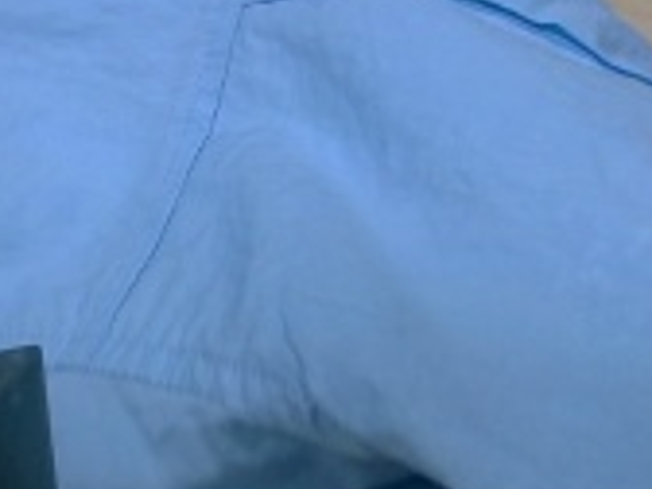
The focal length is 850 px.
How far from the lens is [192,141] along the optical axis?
16.4 cm

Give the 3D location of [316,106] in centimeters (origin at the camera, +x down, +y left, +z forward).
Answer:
(-2.4, 0.1, 15.2)

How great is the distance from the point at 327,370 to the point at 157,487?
3.2 cm

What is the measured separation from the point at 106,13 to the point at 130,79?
0.02 metres

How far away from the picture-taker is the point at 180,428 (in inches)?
5.01

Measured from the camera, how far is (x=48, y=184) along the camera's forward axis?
6.51 inches

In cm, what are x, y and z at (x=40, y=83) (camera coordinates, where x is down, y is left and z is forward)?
(-3.2, 5.8, 17.7)

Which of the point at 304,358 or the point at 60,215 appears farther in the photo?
the point at 60,215

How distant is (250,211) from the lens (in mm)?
145

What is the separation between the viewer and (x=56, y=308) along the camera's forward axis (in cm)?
14.7

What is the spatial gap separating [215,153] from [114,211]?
0.02 m

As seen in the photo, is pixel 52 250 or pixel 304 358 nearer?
pixel 304 358

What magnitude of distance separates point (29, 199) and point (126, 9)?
1.85 inches

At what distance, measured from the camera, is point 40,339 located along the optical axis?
14.4 centimetres

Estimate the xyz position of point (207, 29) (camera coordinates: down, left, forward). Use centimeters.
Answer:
(-4.3, 2.4, 17.6)

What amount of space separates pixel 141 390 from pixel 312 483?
30 millimetres

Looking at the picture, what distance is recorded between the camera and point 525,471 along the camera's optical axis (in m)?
0.10

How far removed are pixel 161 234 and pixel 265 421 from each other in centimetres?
4.5

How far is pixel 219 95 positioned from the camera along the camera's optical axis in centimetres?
16.7

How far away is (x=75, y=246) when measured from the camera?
0.511ft
